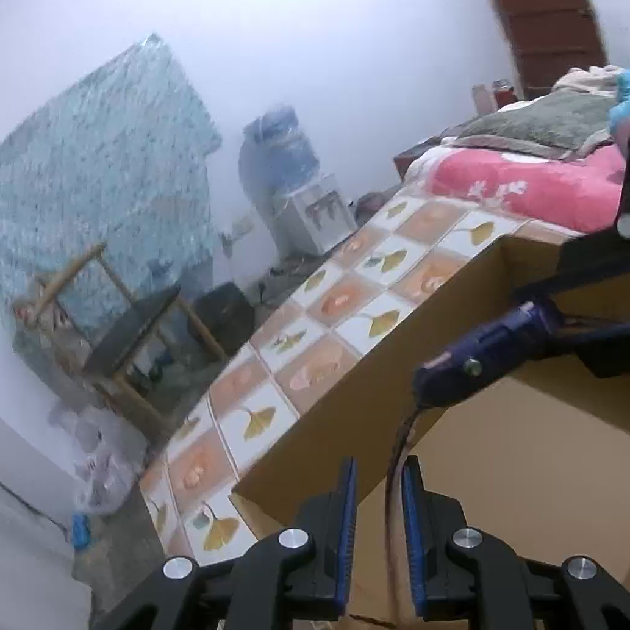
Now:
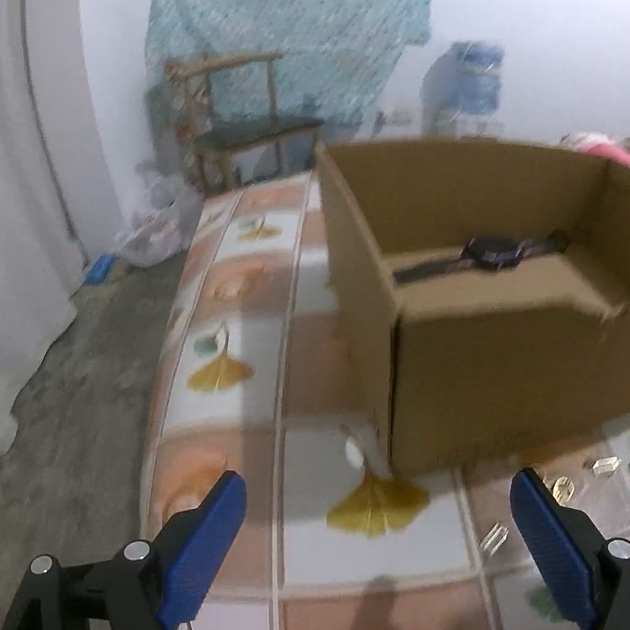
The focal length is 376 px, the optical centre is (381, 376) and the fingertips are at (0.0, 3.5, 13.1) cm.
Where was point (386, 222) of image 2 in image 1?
[326, 497]
